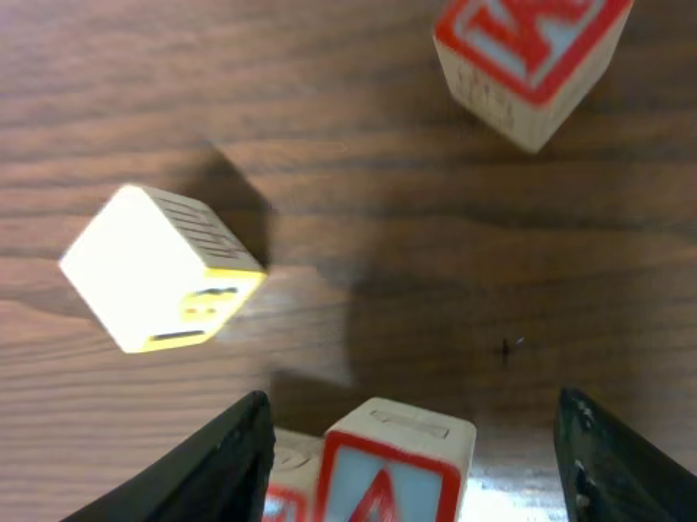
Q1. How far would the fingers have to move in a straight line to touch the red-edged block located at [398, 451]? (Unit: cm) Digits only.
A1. 0.4

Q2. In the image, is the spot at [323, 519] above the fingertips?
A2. no

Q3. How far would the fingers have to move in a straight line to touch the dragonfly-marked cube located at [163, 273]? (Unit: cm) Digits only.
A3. 6.6

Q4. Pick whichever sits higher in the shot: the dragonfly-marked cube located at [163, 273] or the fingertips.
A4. the dragonfly-marked cube located at [163, 273]

